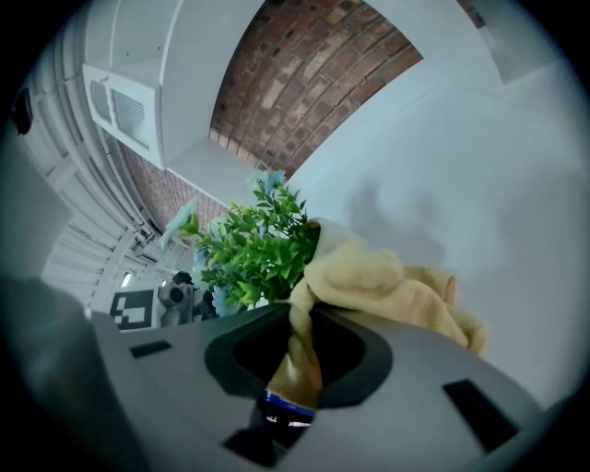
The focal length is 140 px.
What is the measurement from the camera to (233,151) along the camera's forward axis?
0.61m

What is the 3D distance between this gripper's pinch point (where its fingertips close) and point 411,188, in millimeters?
206

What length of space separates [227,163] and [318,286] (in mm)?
614

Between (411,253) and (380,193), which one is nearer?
(411,253)

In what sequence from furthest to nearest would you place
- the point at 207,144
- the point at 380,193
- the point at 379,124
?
the point at 207,144 > the point at 379,124 > the point at 380,193

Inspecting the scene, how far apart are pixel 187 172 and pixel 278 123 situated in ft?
1.29

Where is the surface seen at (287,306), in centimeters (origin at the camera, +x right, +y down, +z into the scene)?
(-0.9, 5.5, 9.9)

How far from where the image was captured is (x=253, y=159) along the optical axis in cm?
62.8

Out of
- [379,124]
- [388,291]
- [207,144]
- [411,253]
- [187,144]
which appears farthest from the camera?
[207,144]

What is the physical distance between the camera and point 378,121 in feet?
1.02

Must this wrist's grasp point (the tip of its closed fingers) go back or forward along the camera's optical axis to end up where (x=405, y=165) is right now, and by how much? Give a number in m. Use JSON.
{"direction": "forward", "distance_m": 0.076}

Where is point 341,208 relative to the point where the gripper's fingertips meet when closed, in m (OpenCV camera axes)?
(0.096, -0.106, 0.174)

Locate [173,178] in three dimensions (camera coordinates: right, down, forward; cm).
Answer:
(-103.7, -46.4, 87.9)

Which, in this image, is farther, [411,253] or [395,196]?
[395,196]

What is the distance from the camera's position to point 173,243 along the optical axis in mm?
2288

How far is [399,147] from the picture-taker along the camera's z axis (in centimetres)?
21.2

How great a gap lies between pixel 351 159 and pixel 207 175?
500 mm

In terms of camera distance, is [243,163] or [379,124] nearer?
[379,124]

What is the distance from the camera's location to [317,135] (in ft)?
1.53

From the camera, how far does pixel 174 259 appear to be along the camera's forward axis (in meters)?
2.22

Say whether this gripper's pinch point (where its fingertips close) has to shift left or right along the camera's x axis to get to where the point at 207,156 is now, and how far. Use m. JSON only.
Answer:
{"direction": "left", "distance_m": 0.362}

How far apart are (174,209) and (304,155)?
5.617 ft

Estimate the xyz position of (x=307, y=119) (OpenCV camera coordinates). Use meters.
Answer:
(0.032, -0.423, 0.427)

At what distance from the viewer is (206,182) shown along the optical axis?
1.434 ft

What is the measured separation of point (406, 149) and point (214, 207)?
127.9cm

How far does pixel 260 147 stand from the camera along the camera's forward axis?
0.57 m
